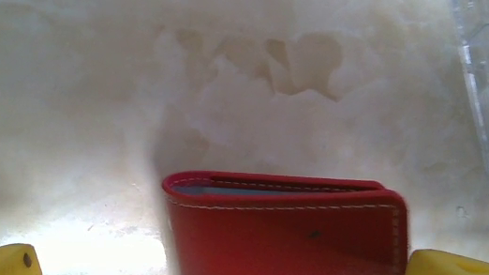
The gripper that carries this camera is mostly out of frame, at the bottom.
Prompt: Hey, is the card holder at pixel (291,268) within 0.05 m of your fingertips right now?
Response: Yes

